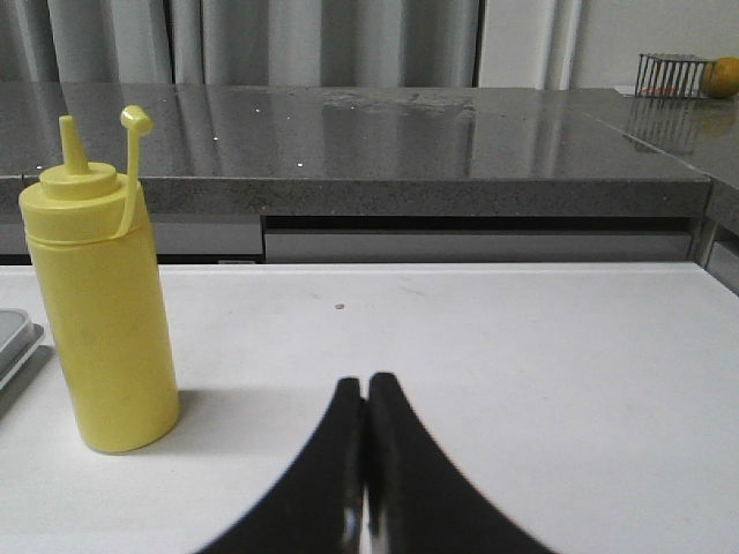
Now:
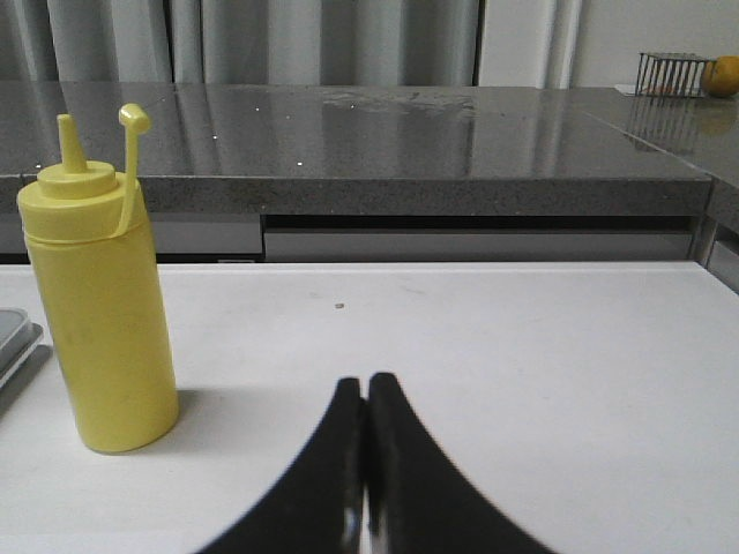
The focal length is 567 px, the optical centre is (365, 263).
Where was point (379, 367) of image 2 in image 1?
[379, 367]
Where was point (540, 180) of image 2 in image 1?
[540, 181]
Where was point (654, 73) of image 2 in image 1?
[653, 74]
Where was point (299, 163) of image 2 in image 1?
[300, 164]
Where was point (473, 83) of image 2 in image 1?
[473, 84]
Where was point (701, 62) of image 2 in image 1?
[700, 63]
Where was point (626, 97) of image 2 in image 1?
[626, 98]
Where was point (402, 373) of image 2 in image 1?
[402, 373]
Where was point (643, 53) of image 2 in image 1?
[643, 54]
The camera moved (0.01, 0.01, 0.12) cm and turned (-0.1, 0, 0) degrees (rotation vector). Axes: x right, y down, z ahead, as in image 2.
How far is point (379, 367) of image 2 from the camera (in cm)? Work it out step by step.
Match in image 1: (379, 367)
Lens distortion: small
Without the rotation = (379, 367) rotated by (0.1, 0, 0) degrees = (379, 366)
Parallax in y = 366 − 367 = -1 px, too small to triangulate
Depth ≈ 44.1 cm
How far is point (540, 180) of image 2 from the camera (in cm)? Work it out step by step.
Match in image 1: (540, 181)
Lens distortion: small
Without the rotation = (540, 181) rotated by (0.1, 0, 0) degrees = (540, 180)
Parallax in x = 540 − 540 = 0 px, too small to triangulate
Depth ≈ 56.5 cm
